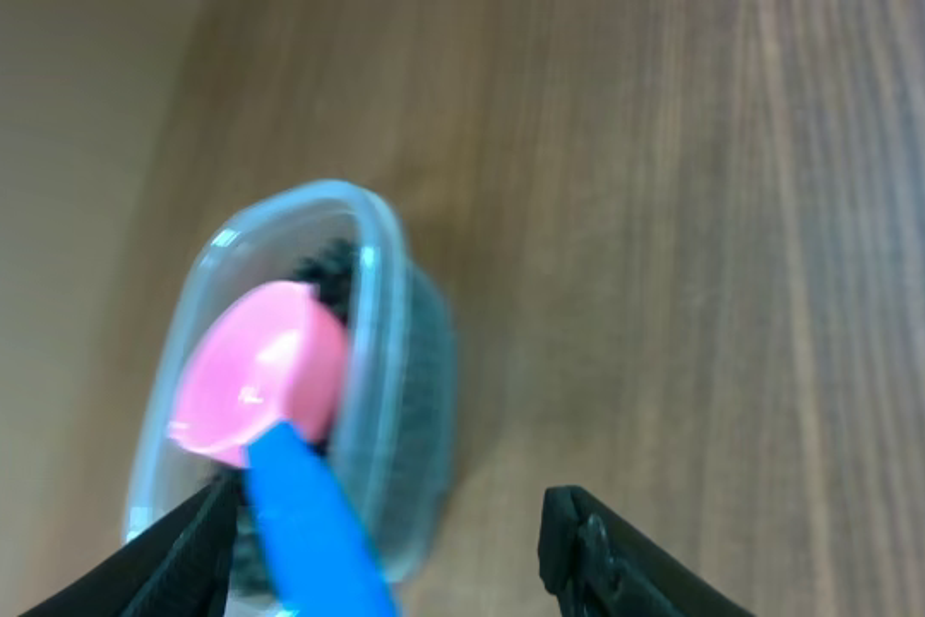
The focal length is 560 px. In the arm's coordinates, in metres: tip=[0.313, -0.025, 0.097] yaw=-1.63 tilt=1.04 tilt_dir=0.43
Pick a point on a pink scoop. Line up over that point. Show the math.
Pink scoop: at (293, 336)
Going straight down, the gripper lands at: (618, 539)
Gap right in the image ≈ -0.084 m
Gap up in the image ≈ 0.068 m
Image right, in the arm's axes = (cos(yaw), sin(yaw)) = (cos(-1.63), sin(-1.63)) = (-0.059, -0.998)
Image up, in the arm's axes = (-sin(yaw), cos(yaw)) = (0.998, -0.059)
Move = gap right × image right + gap up × image up = -0.084 × (-0.059, -0.998) + 0.068 × (0.998, -0.059) = (0.073, 0.080) m
Goal = tip + move = (0.313, -0.025) + (0.073, 0.080) = (0.386, 0.055) m
Distance to move = √(0.073² + 0.080²) = 0.108 m
Lined up before moving (within 0.02 m)? 0.108 ≥ 0.02, so no
